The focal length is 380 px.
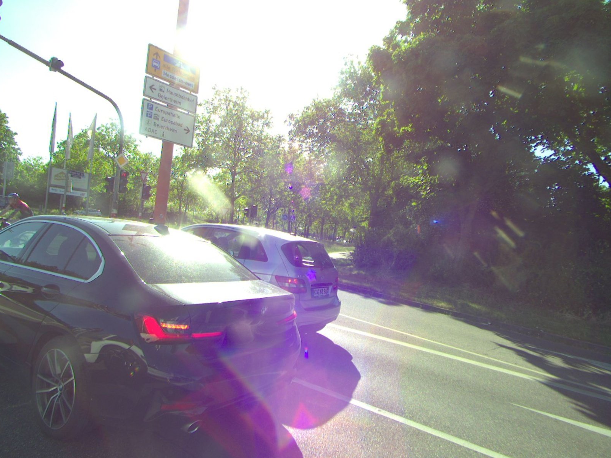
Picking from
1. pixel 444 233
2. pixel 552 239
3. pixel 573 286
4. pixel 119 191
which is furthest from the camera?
pixel 444 233

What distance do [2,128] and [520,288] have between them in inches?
2626

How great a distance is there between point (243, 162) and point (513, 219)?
26.9 m

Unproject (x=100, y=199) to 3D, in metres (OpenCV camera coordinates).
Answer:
(-40.98, -5.70, 74.27)

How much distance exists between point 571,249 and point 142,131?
1489 centimetres

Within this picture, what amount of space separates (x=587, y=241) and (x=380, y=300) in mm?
7501

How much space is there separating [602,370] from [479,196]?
255 inches

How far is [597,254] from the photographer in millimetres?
12327

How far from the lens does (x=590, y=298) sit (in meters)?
11.0

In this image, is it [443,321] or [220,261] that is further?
[443,321]

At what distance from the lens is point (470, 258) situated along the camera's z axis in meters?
14.6

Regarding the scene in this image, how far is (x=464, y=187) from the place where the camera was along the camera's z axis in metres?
14.1

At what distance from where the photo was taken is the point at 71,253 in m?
2.92

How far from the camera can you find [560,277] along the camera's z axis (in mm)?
11986

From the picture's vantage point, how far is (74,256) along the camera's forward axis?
280 cm

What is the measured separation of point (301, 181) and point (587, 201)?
72.5 feet

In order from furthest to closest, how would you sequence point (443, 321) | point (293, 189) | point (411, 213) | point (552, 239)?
point (293, 189)
point (411, 213)
point (552, 239)
point (443, 321)

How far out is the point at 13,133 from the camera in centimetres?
5682

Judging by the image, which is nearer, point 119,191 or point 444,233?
point 119,191

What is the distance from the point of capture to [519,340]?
855 centimetres

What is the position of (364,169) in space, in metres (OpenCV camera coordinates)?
(4.98, -4.82, 32.15)

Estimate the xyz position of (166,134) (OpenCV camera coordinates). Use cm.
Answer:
(-482, -315, 1298)

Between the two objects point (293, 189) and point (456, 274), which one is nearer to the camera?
point (456, 274)
